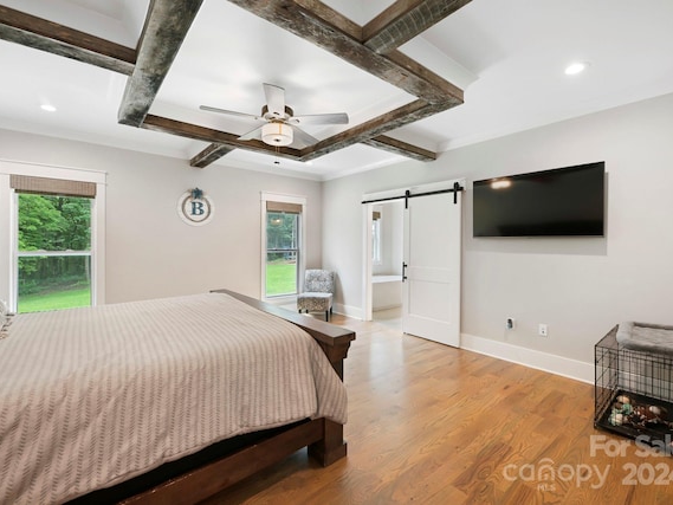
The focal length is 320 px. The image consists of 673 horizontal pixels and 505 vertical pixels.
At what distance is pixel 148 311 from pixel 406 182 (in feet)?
11.6

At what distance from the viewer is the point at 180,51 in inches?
83.3

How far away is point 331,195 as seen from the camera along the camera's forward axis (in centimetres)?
577

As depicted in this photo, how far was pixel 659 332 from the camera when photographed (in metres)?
2.37

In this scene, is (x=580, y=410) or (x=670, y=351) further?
(x=580, y=410)

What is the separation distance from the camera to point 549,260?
3167 mm

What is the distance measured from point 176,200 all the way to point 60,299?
1758 millimetres

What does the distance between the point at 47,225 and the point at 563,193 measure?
5467 millimetres

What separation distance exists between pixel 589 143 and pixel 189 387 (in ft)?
12.1

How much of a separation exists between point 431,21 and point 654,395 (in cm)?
319

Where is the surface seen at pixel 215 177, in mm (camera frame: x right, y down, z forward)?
(-1791, -1103, 4666)

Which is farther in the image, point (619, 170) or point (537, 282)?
point (537, 282)

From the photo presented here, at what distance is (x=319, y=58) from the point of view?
7.17 ft

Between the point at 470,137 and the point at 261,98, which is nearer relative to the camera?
the point at 261,98

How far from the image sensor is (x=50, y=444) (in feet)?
3.53

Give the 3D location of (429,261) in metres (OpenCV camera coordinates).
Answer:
(1.23, 0.13, 4.19)

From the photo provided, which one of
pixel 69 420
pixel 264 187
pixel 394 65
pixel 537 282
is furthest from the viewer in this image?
pixel 264 187

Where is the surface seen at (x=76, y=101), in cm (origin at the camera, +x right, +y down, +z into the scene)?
(-236, -137, 284)

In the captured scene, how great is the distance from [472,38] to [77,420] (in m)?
2.77

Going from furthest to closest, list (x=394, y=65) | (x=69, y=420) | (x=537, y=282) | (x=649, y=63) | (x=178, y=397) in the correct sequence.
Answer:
(x=537, y=282) → (x=649, y=63) → (x=394, y=65) → (x=178, y=397) → (x=69, y=420)

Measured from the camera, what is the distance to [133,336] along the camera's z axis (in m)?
1.68

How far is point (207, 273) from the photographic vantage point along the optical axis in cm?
459

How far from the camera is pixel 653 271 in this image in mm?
2619
